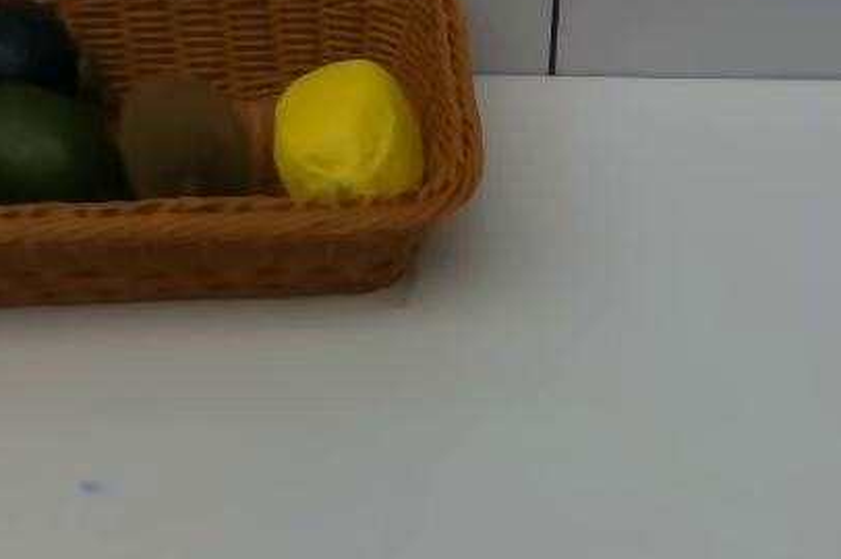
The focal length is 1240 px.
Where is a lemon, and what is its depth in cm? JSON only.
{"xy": [349, 125], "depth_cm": 46.4}
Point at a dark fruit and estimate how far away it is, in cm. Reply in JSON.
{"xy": [17, 38], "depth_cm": 49.9}
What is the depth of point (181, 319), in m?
0.49
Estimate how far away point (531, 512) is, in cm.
42.6
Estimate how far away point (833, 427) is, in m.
0.45
